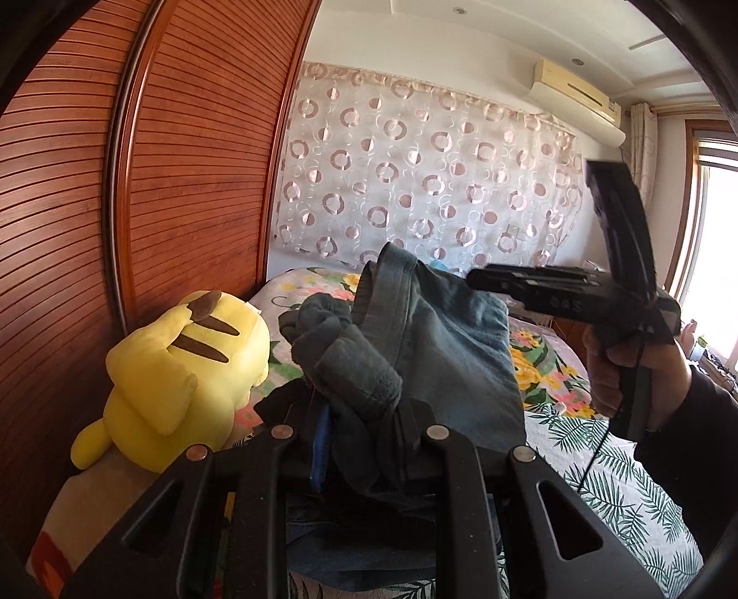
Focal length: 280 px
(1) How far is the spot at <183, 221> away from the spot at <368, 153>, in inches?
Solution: 60 inches.
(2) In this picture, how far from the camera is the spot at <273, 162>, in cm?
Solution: 96 centimetres.
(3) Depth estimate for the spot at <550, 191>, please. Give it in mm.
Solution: 1590 millimetres.
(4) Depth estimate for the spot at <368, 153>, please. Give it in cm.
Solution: 174 centimetres.
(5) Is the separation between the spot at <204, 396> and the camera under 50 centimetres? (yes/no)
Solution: Yes.
